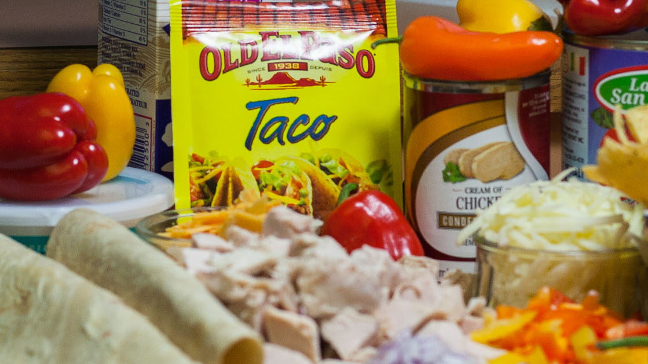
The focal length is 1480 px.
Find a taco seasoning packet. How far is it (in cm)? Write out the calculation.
Pixel: (284, 102)
Edges: (172, 103), (399, 98)
Apparent size = √((399 − 172)² + (103 − 98)²) = 227 px
True size ≈ 11.4 cm
Distance from the camera = focal length × true size ÷ apparent size = 1480 × 11.4 ÷ 227 = 74.3 cm
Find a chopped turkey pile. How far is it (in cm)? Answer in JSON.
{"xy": [354, 329], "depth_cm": 57.7}
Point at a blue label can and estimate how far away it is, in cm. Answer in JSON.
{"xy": [644, 76], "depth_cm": 66.0}
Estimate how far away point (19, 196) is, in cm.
68.6
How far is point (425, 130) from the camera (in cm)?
68.0
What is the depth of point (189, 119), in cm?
72.5
